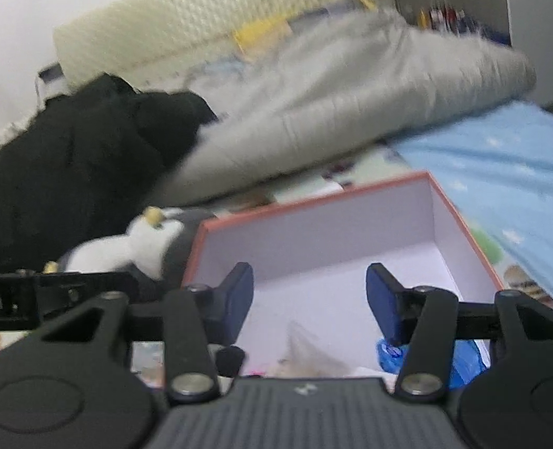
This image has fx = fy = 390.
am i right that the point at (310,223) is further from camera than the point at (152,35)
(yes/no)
no
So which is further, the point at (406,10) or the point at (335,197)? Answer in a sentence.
Depth comparison of the point at (406,10) and the point at (335,197): the farther is the point at (406,10).
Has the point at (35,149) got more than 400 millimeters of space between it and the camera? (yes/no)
yes
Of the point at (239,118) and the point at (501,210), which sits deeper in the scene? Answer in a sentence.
Depth comparison of the point at (239,118) and the point at (501,210): the farther is the point at (239,118).
